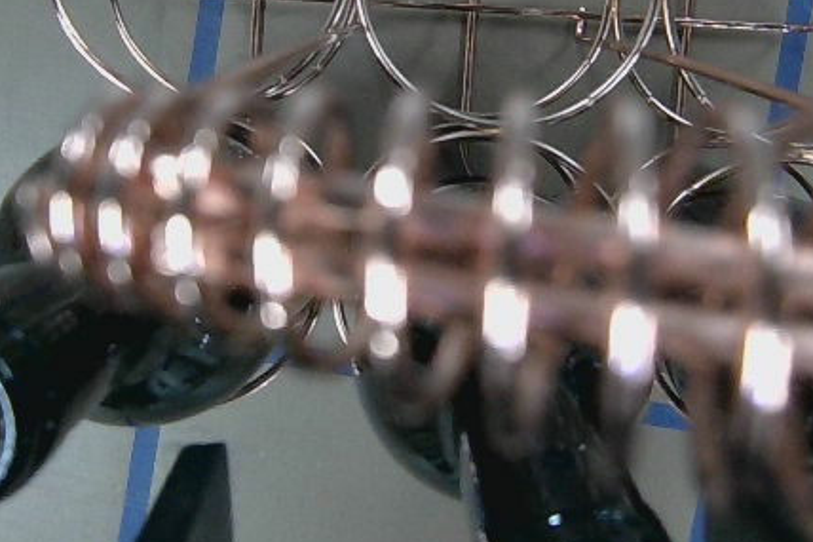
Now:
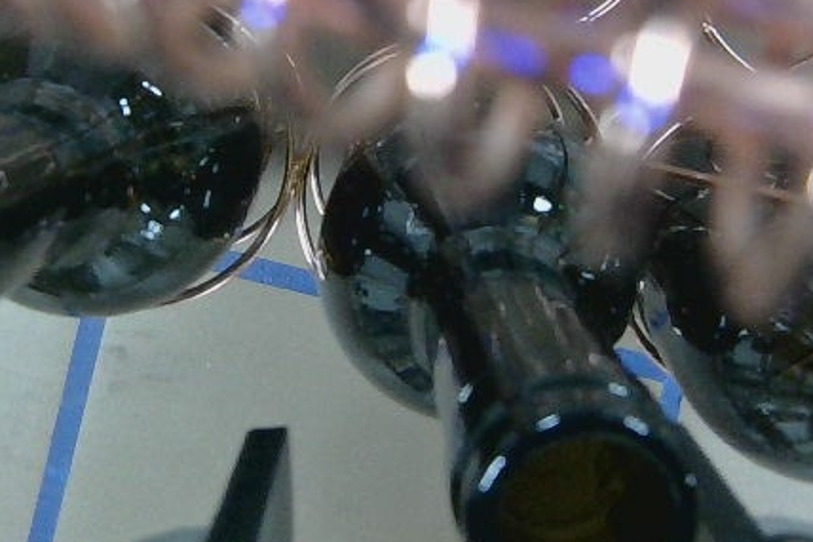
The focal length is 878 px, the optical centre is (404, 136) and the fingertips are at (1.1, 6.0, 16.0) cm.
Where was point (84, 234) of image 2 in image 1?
[143, 354]
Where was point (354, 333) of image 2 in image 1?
[391, 429]
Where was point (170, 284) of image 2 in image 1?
[222, 388]
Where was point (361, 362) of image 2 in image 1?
[397, 451]
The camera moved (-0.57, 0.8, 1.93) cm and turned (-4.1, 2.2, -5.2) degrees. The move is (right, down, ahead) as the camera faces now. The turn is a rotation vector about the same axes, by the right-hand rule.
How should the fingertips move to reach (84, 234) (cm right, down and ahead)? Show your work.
Same point in image 1: (143, 354)
Lens distortion: small
With the camera's turn undone = (143, 354) rotated by (4.1, -2.2, 5.2) degrees = (94, 265)
Parallax in y = 265 - 234 = 31 px
Pixels from centre = 265 - 136 = 129 px
Depth = (focal length * move down - pixels from centre * move ahead) / parallax = (878 * 0.8 - 129 * 1.93) / 31 = (702.4 - 248.97) / 31 = 453.43 / 31 = 14.6 cm
Right of the camera = (x - centre x) * depth / focal length = (84 - 404) * 14.6 / 878 = -5.3 cm
Down from the camera = (y - centre y) * depth / focal length = (234 - 136) * 14.6 / 878 = 1.6 cm
From the fingertips = (right, down, depth) - fingertips = (-5.3, 1.6, 14.6) - (1.1, 6.0, 16.0) = (-6.4, -4.4, -1.4) cm
Would the fingertips close on that exact spot? no
